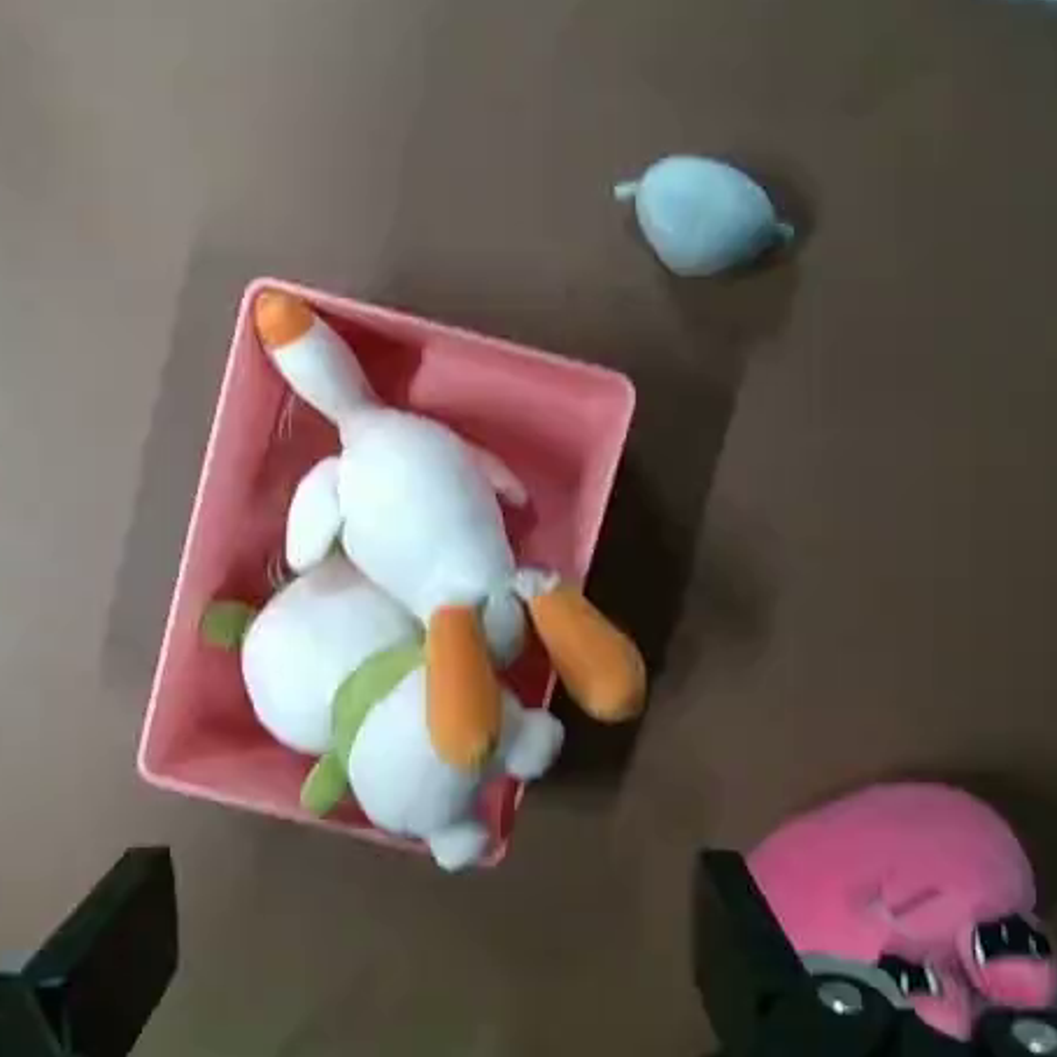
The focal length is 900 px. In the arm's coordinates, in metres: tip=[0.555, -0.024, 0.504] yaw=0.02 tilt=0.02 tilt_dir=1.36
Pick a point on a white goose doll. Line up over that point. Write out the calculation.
White goose doll: pixel (334, 650)
Going straight down, the gripper lands at: (474, 575)
Gap right in the picture ≈ -0.088 m
Gap up in the picture ≈ -0.049 m
Picture right, in the arm's axes = (cos(yaw), sin(yaw)) = (cos(0.02), sin(0.02)) = (1.000, 0.020)
Picture up, in the arm's axes = (-sin(yaw), cos(yaw)) = (-0.020, 1.000)
Move = gap right × picture right + gap up × picture up = -0.088 × (1.000, 0.020) + (-0.049) × (-0.020, 1.000) = (-0.087, -0.051) m
Target = tip + move = (0.555, -0.024) + (-0.087, -0.051) = (0.468, -0.075) m
Length of the move = √((-0.087)² + (-0.051)²) = 0.101 m
Lined up already (within 0.02 m)? 0.101 ≥ 0.02, so no
